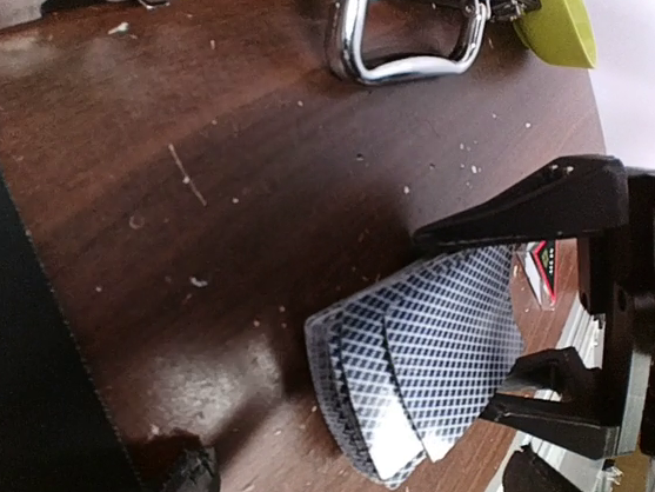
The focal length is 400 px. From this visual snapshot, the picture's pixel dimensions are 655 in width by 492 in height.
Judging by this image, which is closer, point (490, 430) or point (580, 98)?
point (490, 430)

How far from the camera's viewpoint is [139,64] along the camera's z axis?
0.087m

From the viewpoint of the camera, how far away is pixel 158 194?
0.301 feet

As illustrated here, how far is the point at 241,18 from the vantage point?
10.6cm

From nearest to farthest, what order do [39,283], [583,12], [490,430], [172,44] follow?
[39,283] < [172,44] < [490,430] < [583,12]

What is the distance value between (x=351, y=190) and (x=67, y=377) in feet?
0.337

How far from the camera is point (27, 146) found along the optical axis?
70mm

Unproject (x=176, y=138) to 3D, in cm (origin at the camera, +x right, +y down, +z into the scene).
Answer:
(-3.9, -2.8, 9.5)

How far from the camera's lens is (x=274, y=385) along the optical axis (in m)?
0.112

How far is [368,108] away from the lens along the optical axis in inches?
5.58

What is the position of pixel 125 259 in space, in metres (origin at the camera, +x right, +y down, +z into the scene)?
(-0.048, 0.003, 0.086)

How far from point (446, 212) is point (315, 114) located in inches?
3.16

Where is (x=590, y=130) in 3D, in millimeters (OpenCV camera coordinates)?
(341, -159, 425)

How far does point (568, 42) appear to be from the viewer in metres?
0.218

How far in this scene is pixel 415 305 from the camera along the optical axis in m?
0.119

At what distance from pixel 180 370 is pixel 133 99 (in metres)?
0.069

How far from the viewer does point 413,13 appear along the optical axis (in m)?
0.165

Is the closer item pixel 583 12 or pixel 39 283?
pixel 39 283

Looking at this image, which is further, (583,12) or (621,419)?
(583,12)

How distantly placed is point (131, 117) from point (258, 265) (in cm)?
5.3

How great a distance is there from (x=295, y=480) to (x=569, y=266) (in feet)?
1.029

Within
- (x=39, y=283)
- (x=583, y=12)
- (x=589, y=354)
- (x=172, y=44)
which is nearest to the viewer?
(x=39, y=283)

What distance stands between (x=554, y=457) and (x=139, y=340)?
1.260 ft
